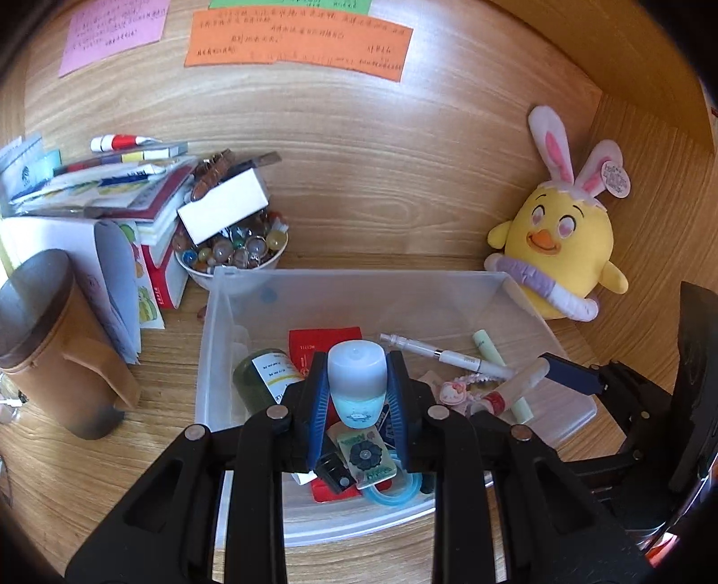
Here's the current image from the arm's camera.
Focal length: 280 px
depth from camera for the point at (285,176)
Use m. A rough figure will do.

The estimated depth of the point at (285,176) from the camera is 0.26 m.

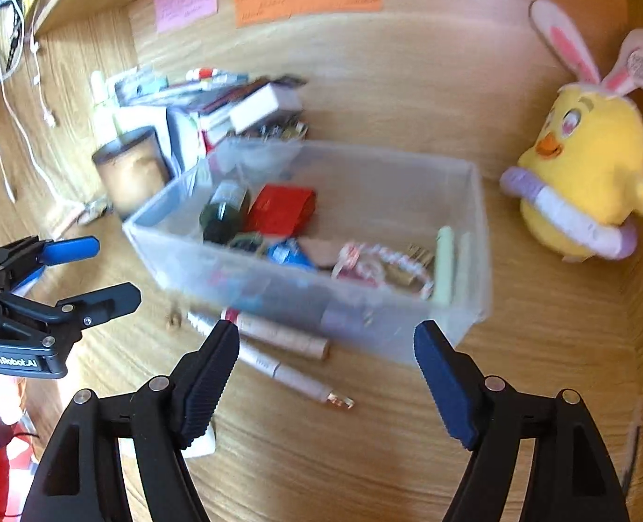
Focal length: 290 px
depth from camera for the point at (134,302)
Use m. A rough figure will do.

The estimated depth of the point at (134,302) from the camera is 0.14 m.

